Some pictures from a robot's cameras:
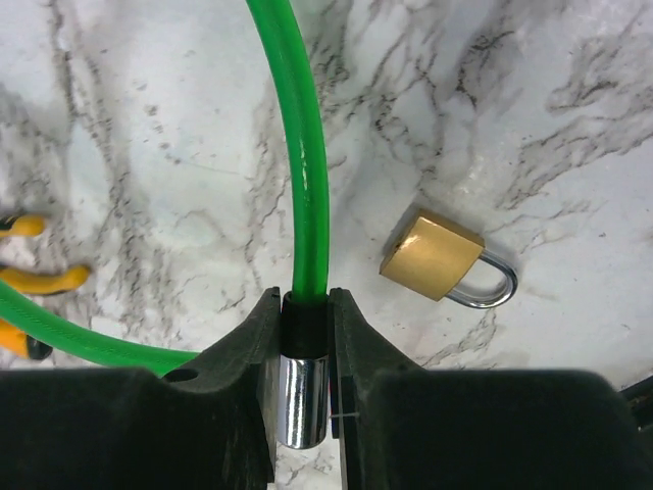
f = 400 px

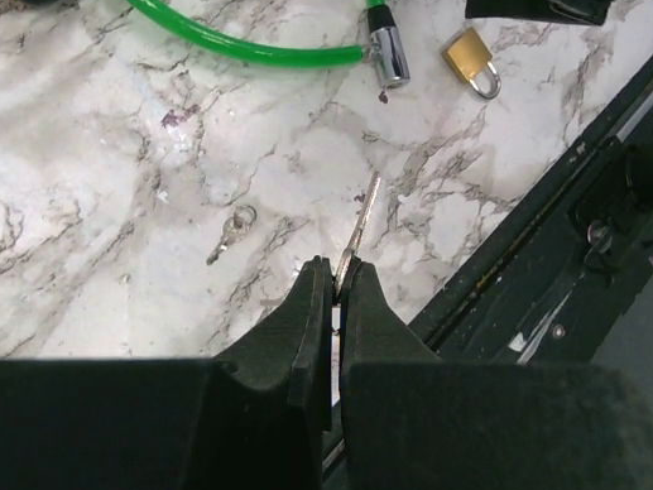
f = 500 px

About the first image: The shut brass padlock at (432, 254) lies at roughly 17.0 centimeters from the camera.
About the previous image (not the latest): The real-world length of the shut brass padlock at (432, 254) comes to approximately 6.0 centimeters.
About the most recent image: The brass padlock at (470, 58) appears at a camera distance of 39.7 centimeters.
